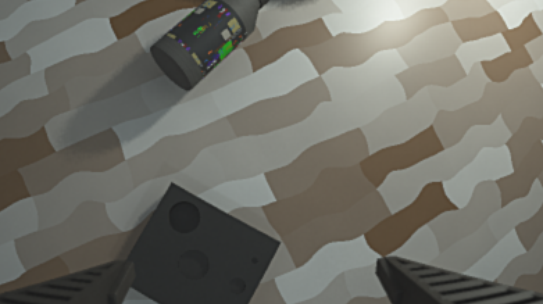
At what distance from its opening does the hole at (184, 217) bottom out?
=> 1.3 cm
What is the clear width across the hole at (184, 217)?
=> 2.8 cm
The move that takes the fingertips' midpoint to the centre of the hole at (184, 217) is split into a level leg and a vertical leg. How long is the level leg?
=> 5.0 cm
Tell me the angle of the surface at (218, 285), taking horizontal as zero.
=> 0 deg
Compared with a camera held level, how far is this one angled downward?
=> 72 deg
